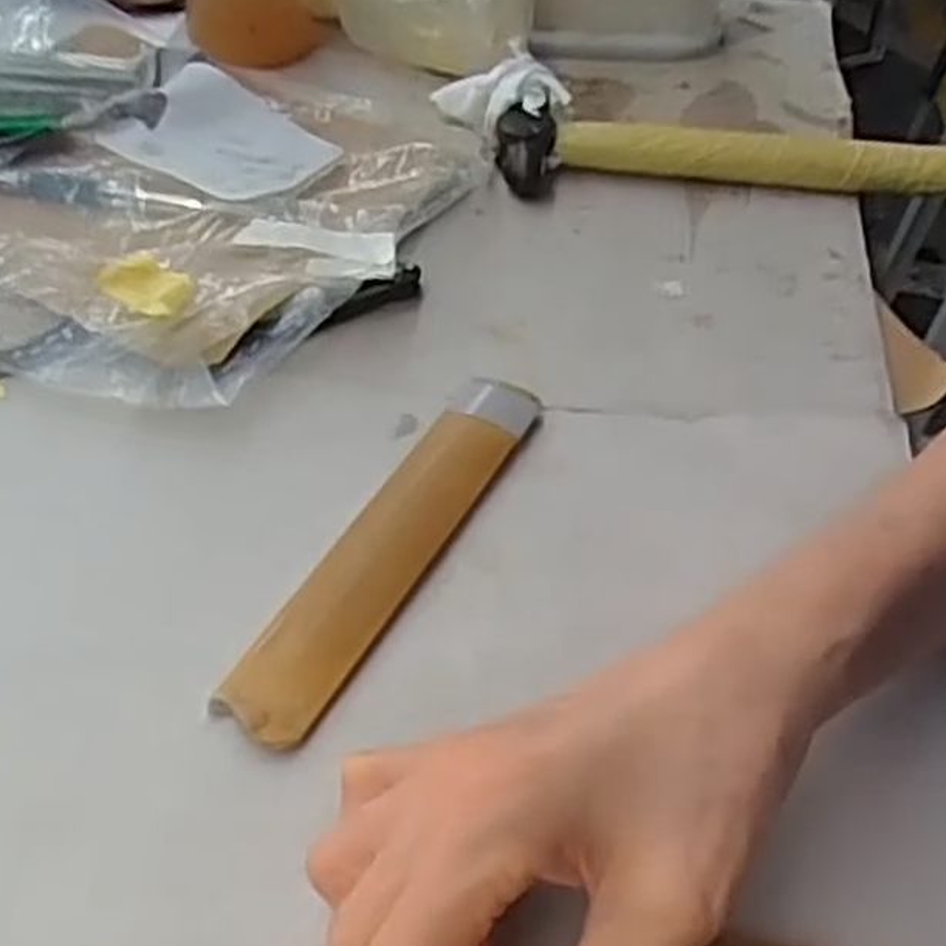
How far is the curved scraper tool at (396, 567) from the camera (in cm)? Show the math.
Edges: (513, 386), (244, 737)
Real size across the line of sight ≈ 14.6 cm
Size in pixels = √((513 − 244)² + (737 − 386)²) = 442 px
Focal length ≈ 1190 px
Depth = focal length × real size / size in pixels = 1190 × 14.6 / 442 = 39.3 cm
